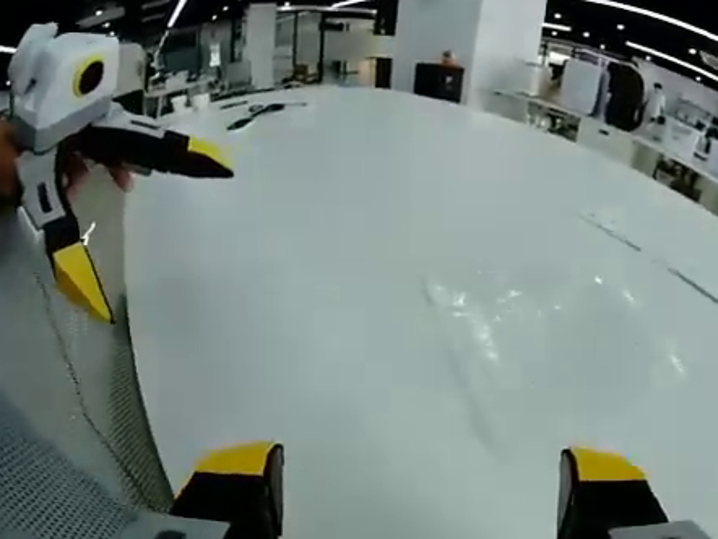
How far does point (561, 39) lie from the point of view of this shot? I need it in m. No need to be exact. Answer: 4.4 m.
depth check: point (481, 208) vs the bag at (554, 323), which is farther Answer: Point (481, 208).
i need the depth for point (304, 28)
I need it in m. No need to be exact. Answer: 5.3 m.
